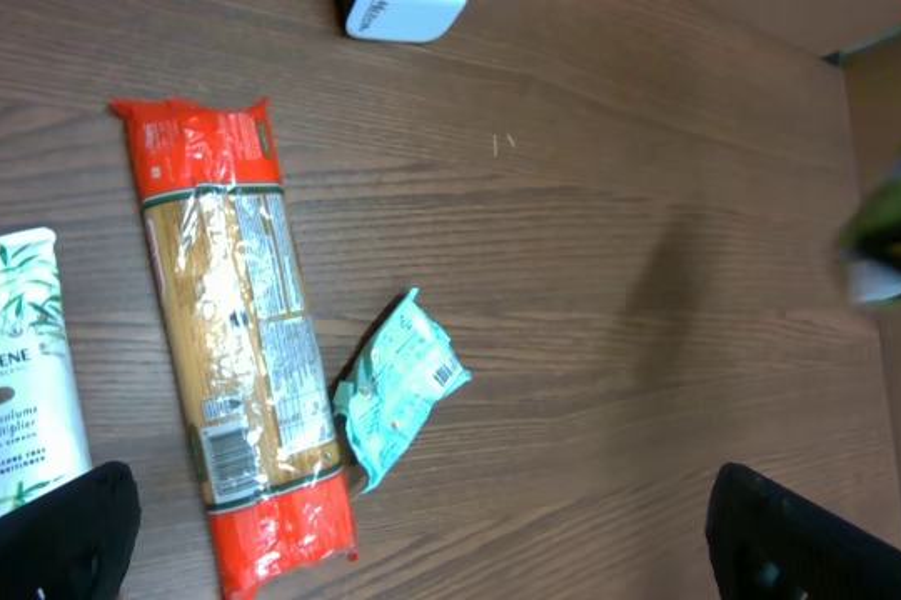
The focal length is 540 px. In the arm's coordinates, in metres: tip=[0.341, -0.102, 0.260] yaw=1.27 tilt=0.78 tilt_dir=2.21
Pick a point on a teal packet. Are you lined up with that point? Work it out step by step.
Teal packet: at (406, 374)
Going straight down, the gripper lands at: (193, 413)
Offset right in the image ≈ 0.136 m
Offset up in the image ≈ 0.024 m
Image right, in the arm's axes = (cos(yaw), sin(yaw)) = (cos(1.27), sin(1.27)) = (0.296, 0.955)
Image up, in the arm's axes = (-sin(yaw), cos(yaw)) = (-0.955, 0.296)
Move = offset right × image right + offset up × image up = 0.136 × (0.296, 0.955) + 0.024 × (-0.955, 0.296) = (0.017, 0.137) m
Goal = tip + move = (0.341, -0.102) + (0.017, 0.137) = (0.358, 0.035) m
Distance to move = √(0.017² + 0.137²) = 0.138 m
Lined up (within 0.02 m)? 0.138 ≥ 0.02, so no
